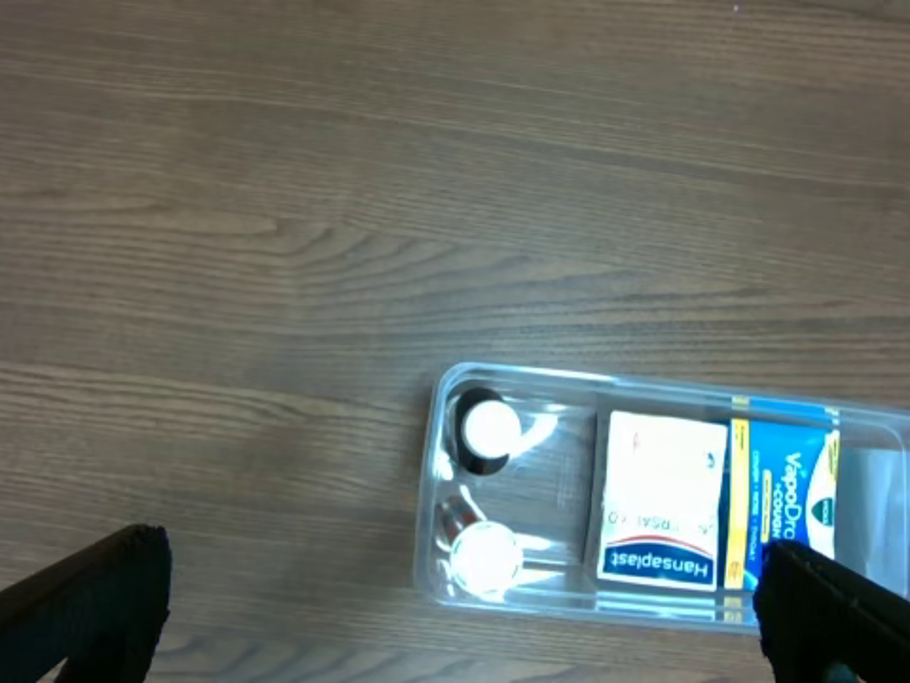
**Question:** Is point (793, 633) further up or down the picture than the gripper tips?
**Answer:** Down

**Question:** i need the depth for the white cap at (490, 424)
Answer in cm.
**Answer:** ~31.9 cm

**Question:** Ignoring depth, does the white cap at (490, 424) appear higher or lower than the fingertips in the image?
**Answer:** Higher

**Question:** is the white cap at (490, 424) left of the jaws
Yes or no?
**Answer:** No

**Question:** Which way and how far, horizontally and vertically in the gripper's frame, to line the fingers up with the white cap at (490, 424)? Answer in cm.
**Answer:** Right 1.5 cm, down 10.6 cm

